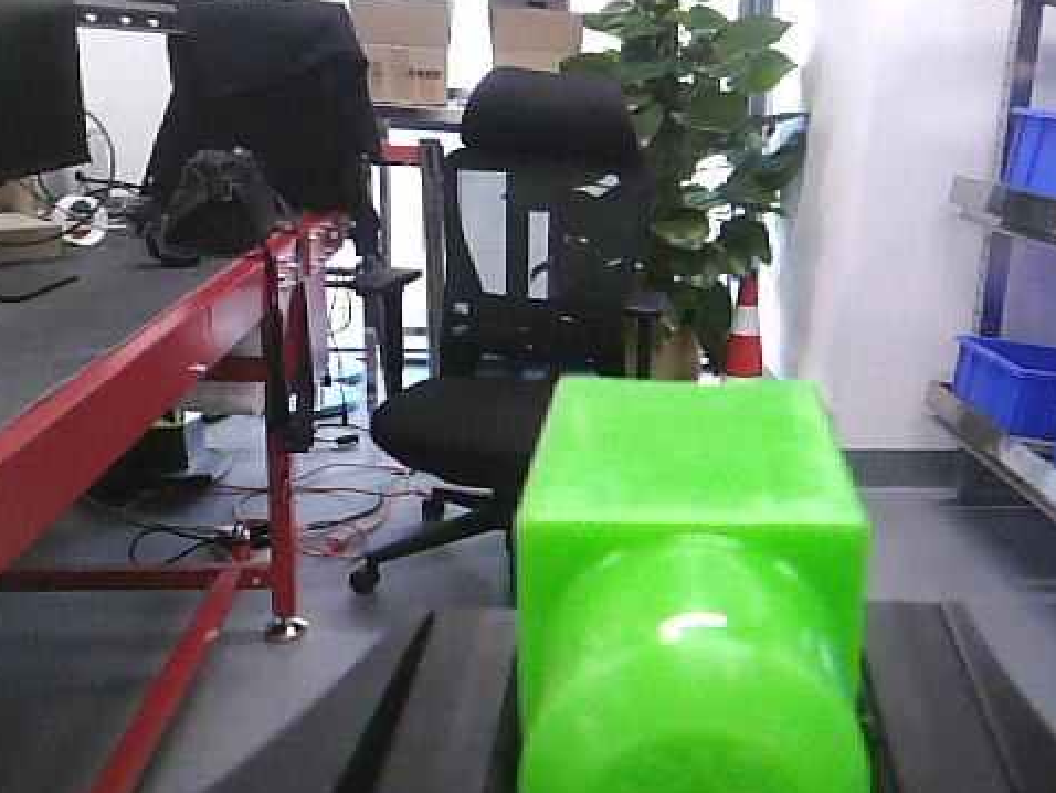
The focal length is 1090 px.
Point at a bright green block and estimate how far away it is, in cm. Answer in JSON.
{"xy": [694, 524], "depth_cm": 8.9}
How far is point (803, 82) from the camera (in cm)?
312.4
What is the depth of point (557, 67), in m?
2.93
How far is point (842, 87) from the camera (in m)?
2.80
